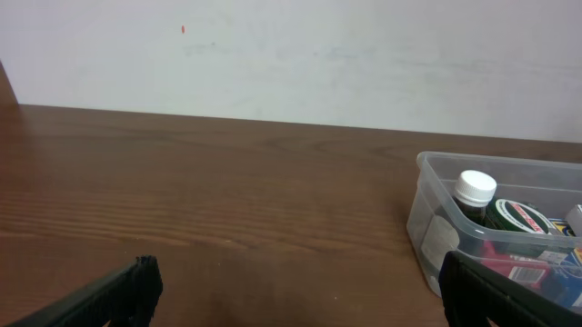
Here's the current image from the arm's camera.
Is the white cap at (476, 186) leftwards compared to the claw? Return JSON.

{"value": false}

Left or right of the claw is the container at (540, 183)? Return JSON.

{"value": "right"}

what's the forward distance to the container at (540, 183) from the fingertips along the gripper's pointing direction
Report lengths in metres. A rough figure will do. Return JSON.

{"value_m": 0.22}

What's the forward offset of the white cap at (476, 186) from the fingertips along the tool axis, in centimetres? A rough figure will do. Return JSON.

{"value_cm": 15}

